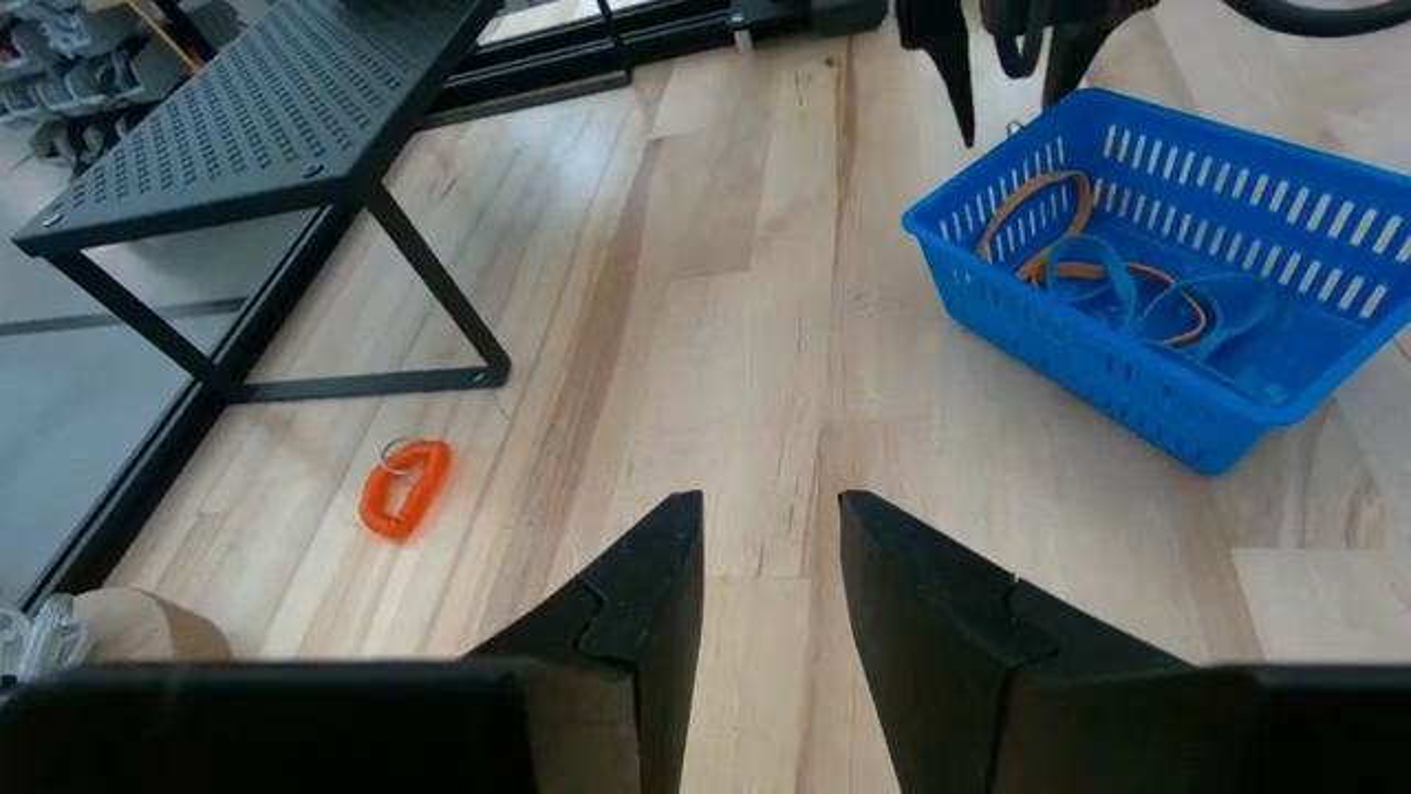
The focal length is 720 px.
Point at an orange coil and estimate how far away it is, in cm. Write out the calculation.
Pixel: (419, 459)
Edges: (377, 530), (428, 442)
Apparent size = √((428 − 377)² + (530 − 442)²) = 102 px
Physical size ≈ 5.0 cm
Depth = focal length × physical size / apparent size = 720 × 5.0 / 102 = 35.3 cm
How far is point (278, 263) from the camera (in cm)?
51.7
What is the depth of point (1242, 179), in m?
0.273
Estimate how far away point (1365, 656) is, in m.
0.205
